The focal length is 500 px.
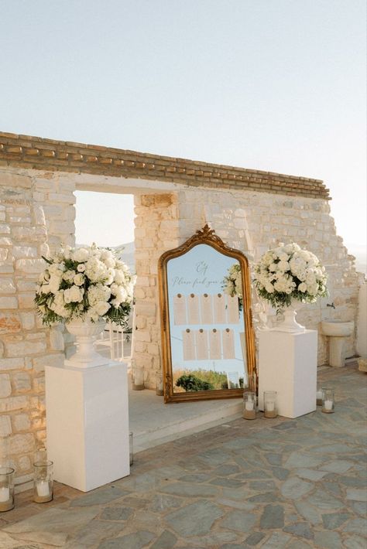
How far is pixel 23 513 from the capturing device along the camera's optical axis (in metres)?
3.82

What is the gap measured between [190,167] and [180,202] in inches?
18.6

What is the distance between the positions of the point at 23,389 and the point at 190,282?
2.76 m

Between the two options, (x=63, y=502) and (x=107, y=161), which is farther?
(x=107, y=161)

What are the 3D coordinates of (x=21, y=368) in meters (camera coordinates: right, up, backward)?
(-1.44, -0.84, -4.48)

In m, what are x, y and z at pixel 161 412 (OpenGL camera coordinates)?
(-0.26, -1.62, -5.91)

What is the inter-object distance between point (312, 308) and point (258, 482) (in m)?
4.71

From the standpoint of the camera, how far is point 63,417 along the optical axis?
4281mm

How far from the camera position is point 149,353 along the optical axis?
692 cm

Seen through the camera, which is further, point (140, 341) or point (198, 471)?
point (140, 341)

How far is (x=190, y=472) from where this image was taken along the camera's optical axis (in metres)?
4.52

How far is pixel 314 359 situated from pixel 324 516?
9.43ft

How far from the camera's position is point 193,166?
6.52 m

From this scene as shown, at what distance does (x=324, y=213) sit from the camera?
8.88 m

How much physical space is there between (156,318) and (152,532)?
354cm

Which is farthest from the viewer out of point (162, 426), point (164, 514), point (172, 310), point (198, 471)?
point (172, 310)

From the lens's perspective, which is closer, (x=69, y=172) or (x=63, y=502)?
(x=63, y=502)

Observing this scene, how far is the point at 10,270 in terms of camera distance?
4500mm

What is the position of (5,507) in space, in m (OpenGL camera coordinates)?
(-1.36, -1.78, -3.86)

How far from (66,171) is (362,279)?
6643 millimetres

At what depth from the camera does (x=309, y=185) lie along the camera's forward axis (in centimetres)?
842

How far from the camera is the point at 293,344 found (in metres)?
6.07

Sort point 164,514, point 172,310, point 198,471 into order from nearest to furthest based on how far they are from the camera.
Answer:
point 164,514, point 198,471, point 172,310
